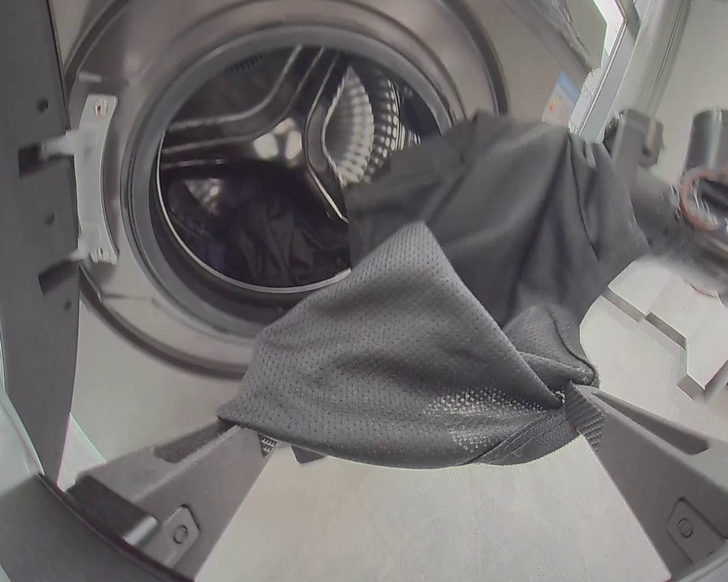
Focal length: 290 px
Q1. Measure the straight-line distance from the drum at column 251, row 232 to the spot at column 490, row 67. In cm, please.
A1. 34.2cm

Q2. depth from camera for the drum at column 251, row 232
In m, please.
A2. 0.369m

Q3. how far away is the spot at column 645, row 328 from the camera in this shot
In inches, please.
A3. 61.6in

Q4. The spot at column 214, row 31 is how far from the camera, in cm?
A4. 13.7cm

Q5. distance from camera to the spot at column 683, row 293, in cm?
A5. 140.1cm

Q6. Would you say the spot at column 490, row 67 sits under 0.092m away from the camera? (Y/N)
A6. N

